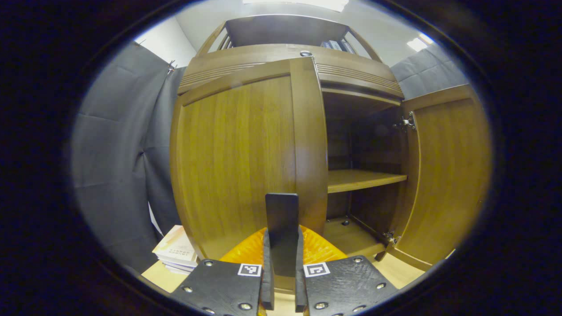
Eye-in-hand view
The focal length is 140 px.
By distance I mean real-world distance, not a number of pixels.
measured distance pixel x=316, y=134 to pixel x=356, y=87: 23.5 cm
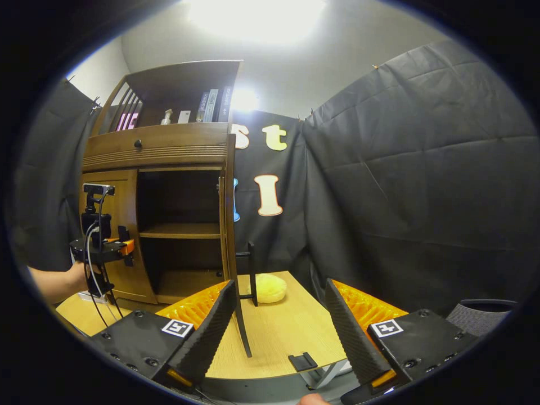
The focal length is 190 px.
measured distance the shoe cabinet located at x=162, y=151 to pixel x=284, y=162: 108.4 cm
